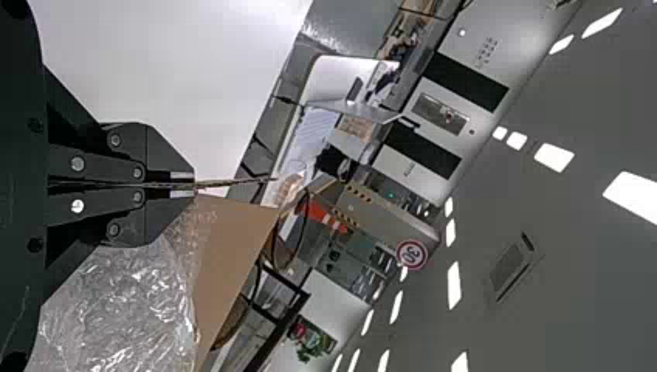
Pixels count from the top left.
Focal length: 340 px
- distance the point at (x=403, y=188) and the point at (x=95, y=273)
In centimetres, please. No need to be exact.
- around 880 cm
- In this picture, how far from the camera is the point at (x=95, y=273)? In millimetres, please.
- around 197 mm
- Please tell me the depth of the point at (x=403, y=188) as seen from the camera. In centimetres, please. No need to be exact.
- around 875 cm
